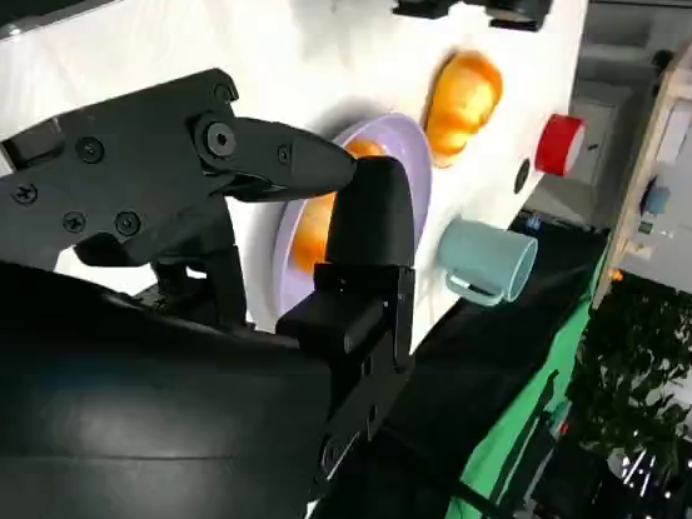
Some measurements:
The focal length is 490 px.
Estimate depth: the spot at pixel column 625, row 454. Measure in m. approximately 3.927 m
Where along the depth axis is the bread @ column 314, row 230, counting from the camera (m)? approximately 0.338 m
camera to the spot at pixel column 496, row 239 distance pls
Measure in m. approximately 0.554 m
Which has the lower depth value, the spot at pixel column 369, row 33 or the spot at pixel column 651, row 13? the spot at pixel column 369, row 33
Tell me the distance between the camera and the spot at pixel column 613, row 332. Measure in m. approximately 3.975 m
